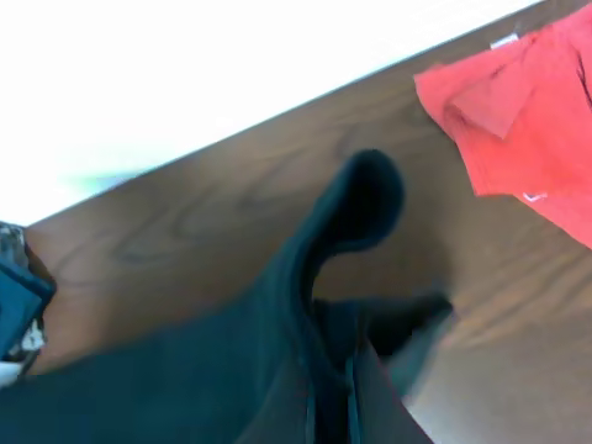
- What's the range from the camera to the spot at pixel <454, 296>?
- 0.404 meters
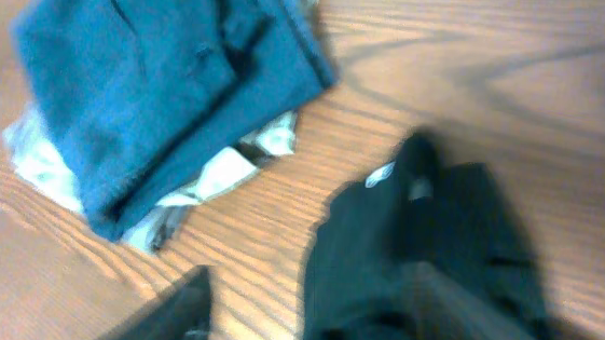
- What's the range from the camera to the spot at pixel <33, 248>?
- 0.408 meters
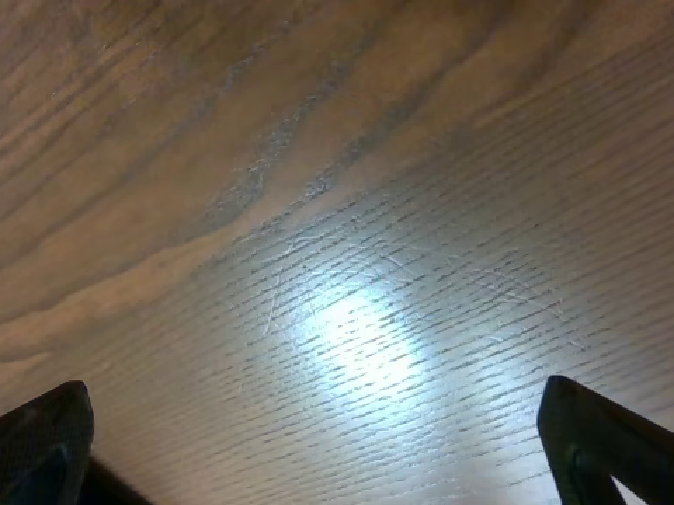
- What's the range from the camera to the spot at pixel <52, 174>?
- 0.178 meters
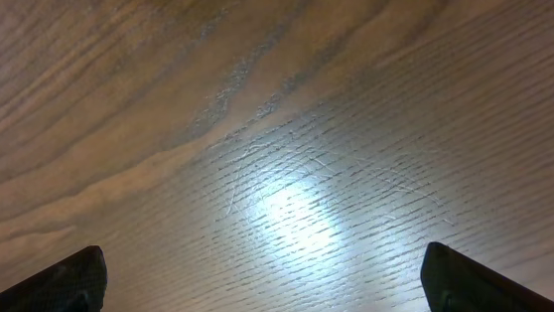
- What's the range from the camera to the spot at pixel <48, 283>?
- 0.070 meters
